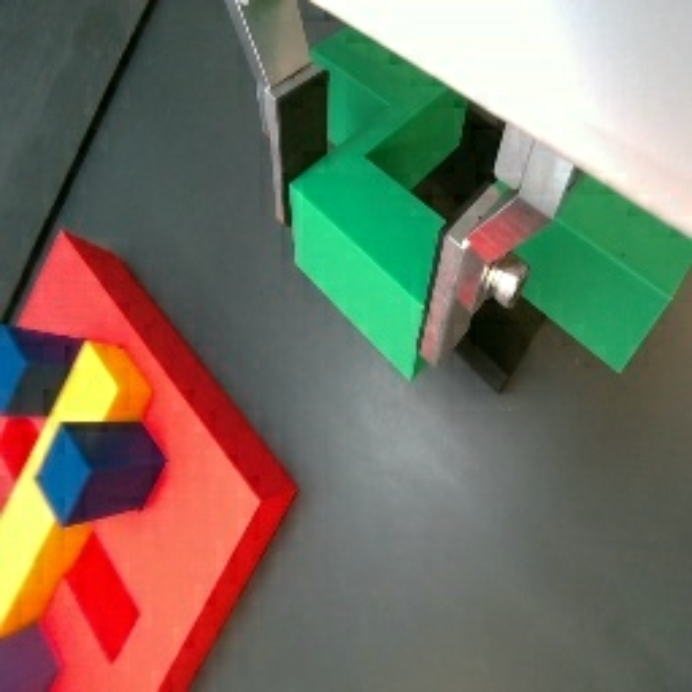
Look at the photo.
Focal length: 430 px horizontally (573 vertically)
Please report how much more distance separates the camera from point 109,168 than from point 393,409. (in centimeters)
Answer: 11.2
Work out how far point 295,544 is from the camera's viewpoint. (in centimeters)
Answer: 29.0
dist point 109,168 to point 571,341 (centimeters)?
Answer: 39.4
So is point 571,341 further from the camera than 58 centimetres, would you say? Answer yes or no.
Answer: No.
